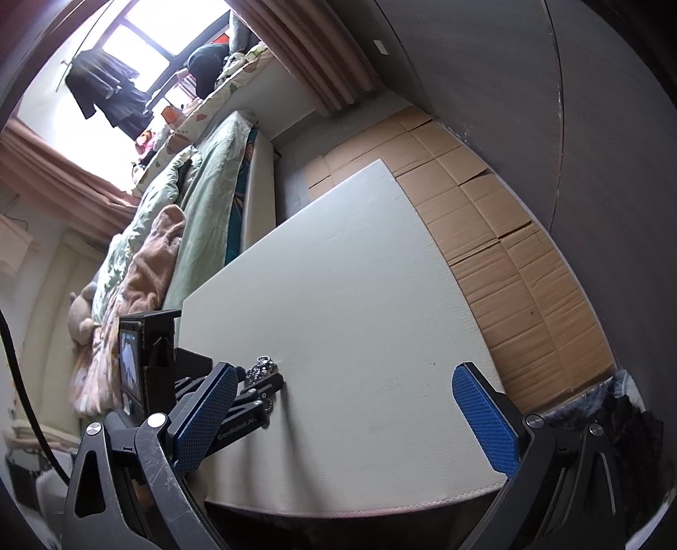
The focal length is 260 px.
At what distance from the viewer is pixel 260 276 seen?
336mm

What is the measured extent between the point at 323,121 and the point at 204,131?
2.612 feet

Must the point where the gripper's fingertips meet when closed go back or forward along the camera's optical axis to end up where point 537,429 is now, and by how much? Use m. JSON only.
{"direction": "back", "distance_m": 0.072}

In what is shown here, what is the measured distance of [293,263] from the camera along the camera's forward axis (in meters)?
0.310

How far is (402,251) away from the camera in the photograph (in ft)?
0.758

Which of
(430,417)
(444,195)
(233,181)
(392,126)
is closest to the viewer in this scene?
(430,417)

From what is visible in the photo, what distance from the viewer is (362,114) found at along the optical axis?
1.251m

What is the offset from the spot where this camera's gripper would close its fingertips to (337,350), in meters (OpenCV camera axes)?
(-0.006, 0.016, 0.101)

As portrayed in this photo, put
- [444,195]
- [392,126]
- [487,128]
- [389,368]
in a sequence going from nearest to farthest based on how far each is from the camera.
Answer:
[389,368], [487,128], [444,195], [392,126]

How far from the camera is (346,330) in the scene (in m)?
0.233

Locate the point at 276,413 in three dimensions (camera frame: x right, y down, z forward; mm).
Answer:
(-67, 123, 236)

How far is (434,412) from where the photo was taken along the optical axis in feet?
0.533

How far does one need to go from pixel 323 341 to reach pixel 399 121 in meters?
1.223

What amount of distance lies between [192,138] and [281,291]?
1.712m

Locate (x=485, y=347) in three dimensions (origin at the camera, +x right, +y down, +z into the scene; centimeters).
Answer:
(10.0, 3.9, 16.0)

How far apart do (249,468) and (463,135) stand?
3.520ft

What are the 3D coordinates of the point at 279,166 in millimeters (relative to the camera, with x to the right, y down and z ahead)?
(-394, -781, 1460)

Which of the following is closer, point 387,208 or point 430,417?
point 430,417

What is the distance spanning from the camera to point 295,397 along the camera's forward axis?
23.3cm

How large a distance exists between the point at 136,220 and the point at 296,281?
1038mm

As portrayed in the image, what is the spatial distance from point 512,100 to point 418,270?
1.679ft

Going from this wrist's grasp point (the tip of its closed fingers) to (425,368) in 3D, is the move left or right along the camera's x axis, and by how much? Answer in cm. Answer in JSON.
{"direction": "right", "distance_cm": 6.0}

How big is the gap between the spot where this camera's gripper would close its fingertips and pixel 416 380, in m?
0.079

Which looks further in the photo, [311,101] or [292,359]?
[311,101]

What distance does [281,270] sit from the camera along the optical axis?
317 millimetres

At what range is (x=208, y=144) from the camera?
1.079 metres

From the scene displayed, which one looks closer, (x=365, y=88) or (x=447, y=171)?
(x=447, y=171)
